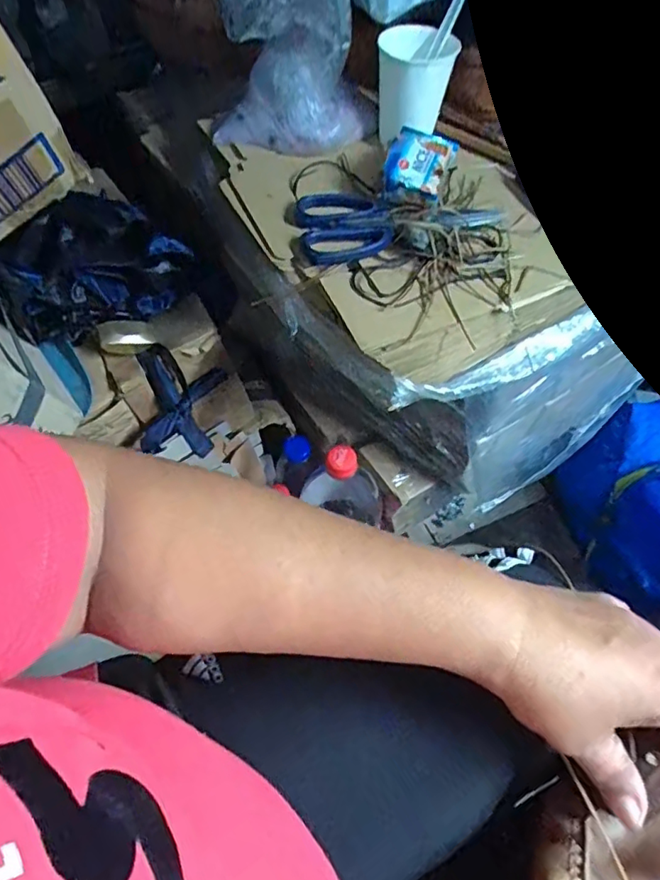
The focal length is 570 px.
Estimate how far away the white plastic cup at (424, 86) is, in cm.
52.1
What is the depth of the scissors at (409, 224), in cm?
48.0
